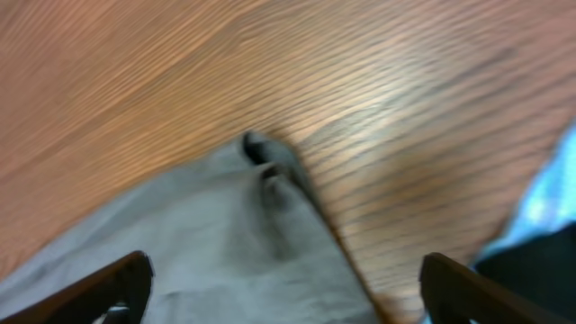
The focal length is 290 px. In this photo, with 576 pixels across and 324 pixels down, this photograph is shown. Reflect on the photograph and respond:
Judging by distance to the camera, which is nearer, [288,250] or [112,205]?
[288,250]

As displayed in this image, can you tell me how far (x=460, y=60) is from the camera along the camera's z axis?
0.170m

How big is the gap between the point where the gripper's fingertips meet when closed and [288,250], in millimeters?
124

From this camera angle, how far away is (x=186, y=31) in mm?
238

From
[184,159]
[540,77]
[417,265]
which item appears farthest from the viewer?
[184,159]

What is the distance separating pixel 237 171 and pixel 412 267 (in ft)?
0.459

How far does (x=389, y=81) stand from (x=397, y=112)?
2.0 centimetres

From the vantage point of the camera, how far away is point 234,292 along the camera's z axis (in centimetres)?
23.1

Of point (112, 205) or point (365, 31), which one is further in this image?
point (112, 205)

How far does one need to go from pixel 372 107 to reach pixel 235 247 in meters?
0.143

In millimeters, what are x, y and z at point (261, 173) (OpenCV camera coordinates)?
(-18, 9, 217)

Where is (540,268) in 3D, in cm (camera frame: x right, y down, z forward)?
(13.8, 5.8, 15.6)

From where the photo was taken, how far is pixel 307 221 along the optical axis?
8.21 inches

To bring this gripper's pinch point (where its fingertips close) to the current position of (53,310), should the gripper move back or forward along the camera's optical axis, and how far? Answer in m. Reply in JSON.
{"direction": "back", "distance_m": 0.037}

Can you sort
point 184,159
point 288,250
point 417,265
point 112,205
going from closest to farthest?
point 417,265 < point 288,250 < point 184,159 < point 112,205

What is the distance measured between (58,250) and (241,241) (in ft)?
0.776

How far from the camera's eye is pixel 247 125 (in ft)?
0.734

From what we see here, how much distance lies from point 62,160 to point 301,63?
0.900 feet

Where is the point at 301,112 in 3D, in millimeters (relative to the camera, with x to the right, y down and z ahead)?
(11, -35, 208)

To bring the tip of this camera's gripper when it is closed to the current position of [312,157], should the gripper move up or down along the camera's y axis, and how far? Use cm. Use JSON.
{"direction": "up", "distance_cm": 3.8}

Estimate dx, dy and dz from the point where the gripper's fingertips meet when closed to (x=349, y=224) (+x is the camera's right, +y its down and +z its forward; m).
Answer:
(0.044, 0.009, 0.105)

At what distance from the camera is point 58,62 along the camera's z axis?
11.75 inches

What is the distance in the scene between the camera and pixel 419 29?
0.177 meters

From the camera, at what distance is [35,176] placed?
32.3 cm

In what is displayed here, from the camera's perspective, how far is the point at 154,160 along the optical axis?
25.9cm

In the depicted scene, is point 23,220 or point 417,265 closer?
point 417,265

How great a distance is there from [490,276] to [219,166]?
0.635 ft
